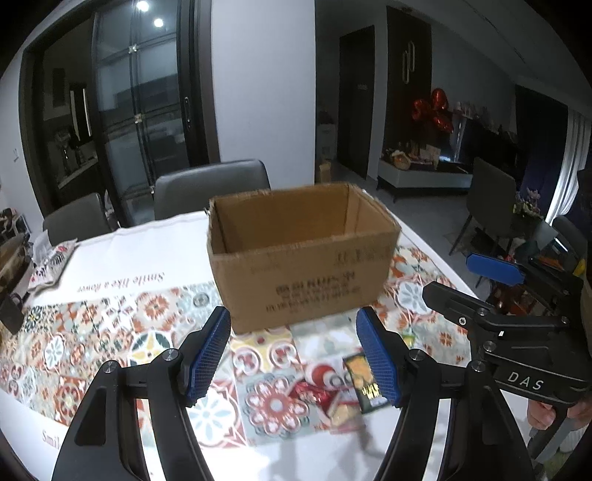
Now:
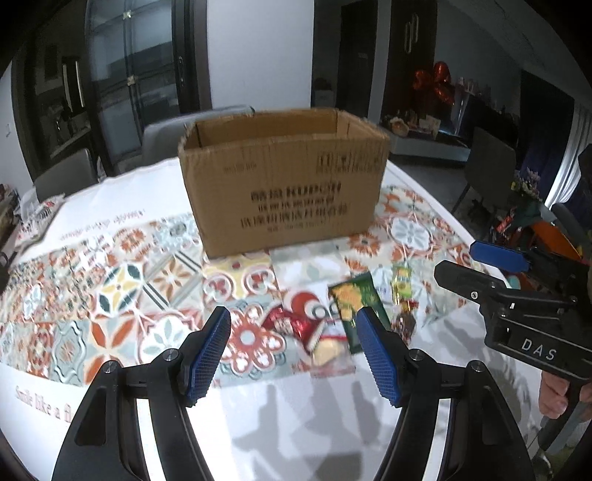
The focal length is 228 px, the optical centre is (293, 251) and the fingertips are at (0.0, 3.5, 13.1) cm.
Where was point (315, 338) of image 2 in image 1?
[333, 405]
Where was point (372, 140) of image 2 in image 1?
[384, 233]
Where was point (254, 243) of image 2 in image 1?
[276, 322]
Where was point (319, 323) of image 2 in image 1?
[336, 393]
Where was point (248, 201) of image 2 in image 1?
[273, 293]
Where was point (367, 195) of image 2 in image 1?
[378, 276]
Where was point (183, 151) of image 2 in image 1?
[213, 253]
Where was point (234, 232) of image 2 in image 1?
[259, 315]
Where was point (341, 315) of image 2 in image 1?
[354, 384]
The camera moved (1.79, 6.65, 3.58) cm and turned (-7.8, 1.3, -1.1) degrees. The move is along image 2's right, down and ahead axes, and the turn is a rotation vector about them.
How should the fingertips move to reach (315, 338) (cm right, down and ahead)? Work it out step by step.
Same point in image 1: (333, 405)
Lens distortion: too large to triangulate
Estimated depth ≈ 20.3 cm
Right of the camera ≈ 2.1 cm
Down from the camera ≈ 8.2 cm
Offset = (right, down, depth) - fingertips = (2.1, 8.2, 20.3) - (0.0, 3.5, 13.1) = (2.1, 4.7, 7.2) cm
Between the fingers? no
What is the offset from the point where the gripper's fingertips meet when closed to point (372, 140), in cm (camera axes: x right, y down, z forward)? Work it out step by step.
Same point in image 1: (384, 233)
Lens distortion: too large to triangulate
Estimated depth ≈ 21.5 cm
Right of the camera ≈ 8.6 cm
Down from the camera ≈ -12.0 cm
Offset = (right, down, depth) - fingertips = (8.6, -12.0, 21.5) - (0.0, 3.5, 13.1) = (8.6, -15.5, 8.4) cm
Between the fingers? no
